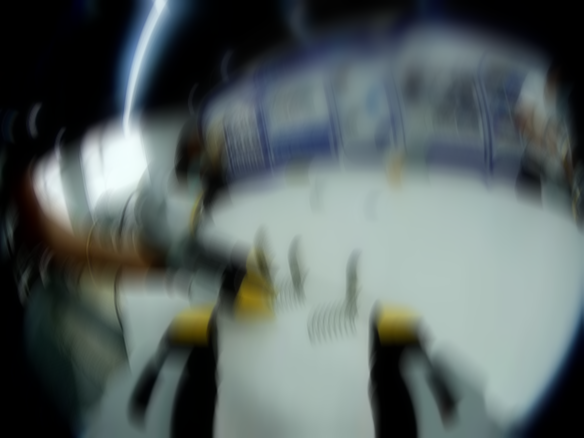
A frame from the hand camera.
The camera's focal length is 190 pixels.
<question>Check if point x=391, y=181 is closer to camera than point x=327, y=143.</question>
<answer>yes</answer>
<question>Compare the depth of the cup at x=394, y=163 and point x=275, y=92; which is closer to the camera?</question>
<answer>the cup at x=394, y=163</answer>
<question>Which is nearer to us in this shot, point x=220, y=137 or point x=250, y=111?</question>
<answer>point x=250, y=111</answer>
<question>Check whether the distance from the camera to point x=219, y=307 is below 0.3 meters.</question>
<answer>yes</answer>
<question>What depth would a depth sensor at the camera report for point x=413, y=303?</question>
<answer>0.18 meters</answer>
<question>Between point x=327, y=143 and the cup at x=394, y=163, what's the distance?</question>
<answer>1.78 meters</answer>
